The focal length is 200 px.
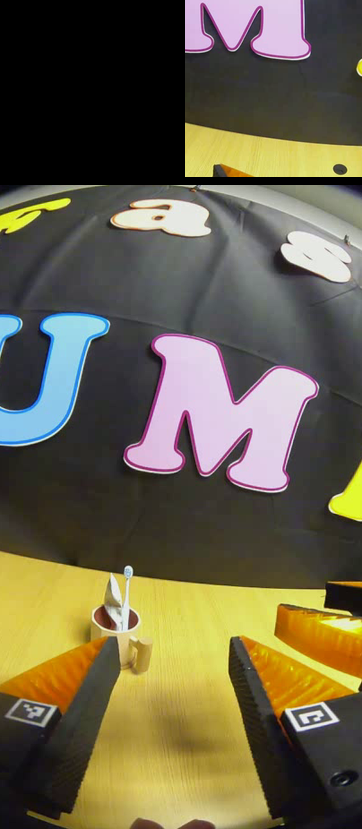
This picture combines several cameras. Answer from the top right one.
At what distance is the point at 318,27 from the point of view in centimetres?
47.1

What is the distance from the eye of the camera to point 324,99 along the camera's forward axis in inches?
22.50

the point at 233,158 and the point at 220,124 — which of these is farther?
the point at 220,124

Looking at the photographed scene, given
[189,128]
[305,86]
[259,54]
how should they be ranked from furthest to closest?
[189,128] → [305,86] → [259,54]

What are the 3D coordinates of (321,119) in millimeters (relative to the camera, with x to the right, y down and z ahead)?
(163, 102, 612)

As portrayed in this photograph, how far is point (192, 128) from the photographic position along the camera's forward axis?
63.1 cm

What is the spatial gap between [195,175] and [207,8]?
0.48m

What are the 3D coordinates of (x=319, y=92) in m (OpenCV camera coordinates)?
(0.136, 0.012, 0.559)

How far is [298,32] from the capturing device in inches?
18.54

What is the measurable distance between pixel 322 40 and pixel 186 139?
1.712ft

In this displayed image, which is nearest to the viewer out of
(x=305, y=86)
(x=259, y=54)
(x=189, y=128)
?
(x=259, y=54)

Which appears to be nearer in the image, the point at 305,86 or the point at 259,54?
the point at 259,54

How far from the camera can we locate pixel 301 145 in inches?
25.73

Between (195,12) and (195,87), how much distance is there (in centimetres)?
24.9

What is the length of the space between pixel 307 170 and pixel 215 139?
32.1 centimetres

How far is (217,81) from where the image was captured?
1.734ft

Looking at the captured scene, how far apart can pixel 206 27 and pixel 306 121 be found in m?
0.42

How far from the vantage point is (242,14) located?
0.43 meters

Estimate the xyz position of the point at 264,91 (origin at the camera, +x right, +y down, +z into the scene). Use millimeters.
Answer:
(-26, 9, 552)

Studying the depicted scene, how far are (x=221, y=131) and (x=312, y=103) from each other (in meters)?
0.32

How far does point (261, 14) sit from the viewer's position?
1.447ft

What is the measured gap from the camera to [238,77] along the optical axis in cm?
52.4
